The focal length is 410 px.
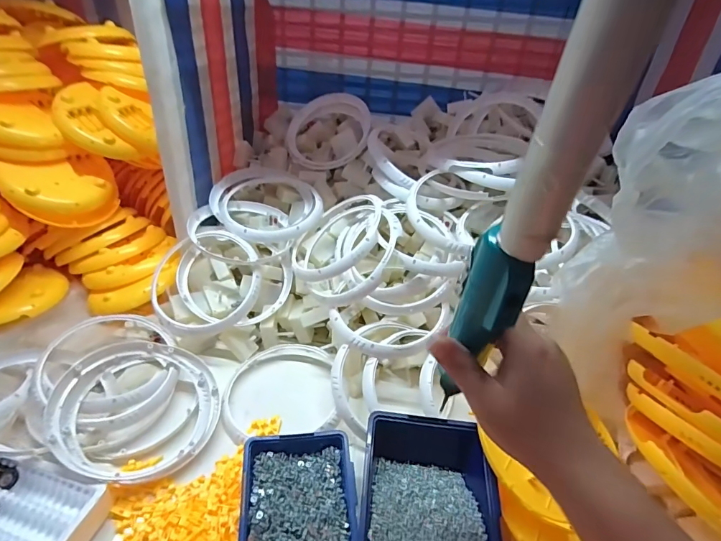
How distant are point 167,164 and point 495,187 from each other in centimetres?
53.7

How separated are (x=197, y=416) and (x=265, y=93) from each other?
2.392 ft

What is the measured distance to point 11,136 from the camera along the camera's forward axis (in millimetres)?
635

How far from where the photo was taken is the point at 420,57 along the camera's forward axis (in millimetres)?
898

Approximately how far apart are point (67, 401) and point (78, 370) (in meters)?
0.040

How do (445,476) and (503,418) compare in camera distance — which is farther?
(445,476)

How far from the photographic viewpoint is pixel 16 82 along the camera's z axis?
707 millimetres

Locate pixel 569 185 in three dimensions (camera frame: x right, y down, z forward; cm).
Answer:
(9.9, -4.0, 19.9)

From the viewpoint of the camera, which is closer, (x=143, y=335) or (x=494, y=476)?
(x=494, y=476)

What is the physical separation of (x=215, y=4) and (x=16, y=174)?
0.445 m

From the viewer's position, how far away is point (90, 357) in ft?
1.748

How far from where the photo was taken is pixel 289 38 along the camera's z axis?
2.925ft

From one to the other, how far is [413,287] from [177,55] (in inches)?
19.41

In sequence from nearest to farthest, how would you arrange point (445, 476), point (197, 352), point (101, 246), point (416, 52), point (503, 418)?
point (503, 418), point (445, 476), point (197, 352), point (101, 246), point (416, 52)

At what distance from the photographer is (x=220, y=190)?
78.0cm

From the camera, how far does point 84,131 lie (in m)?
0.698

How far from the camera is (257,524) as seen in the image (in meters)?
0.425

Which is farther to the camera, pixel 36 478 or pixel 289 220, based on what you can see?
pixel 289 220

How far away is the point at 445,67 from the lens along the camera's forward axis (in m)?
0.897

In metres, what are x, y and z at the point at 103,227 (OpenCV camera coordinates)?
(-0.495, -0.083, 0.769)

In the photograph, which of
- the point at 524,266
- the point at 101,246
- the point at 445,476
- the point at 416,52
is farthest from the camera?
the point at 416,52

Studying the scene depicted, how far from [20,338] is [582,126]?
0.870 metres

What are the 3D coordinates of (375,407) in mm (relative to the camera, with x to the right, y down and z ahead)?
(19, 183, 548)
